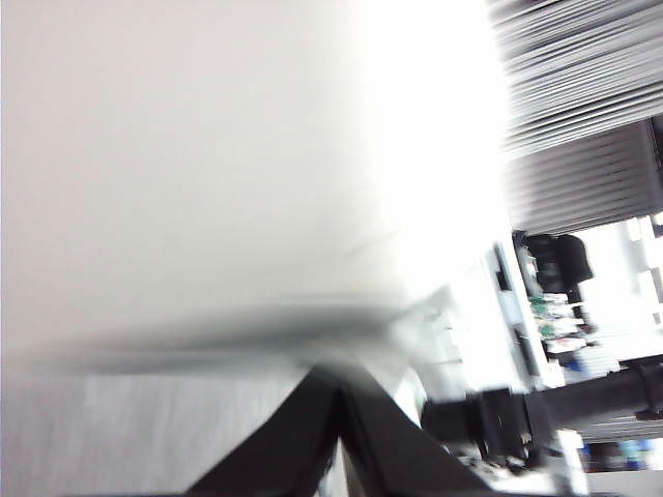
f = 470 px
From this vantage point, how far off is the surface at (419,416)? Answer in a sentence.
That's 59.3 cm.
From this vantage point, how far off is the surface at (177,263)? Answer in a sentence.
That's 20.8 cm.
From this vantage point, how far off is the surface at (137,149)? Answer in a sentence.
That's 20.7 cm.
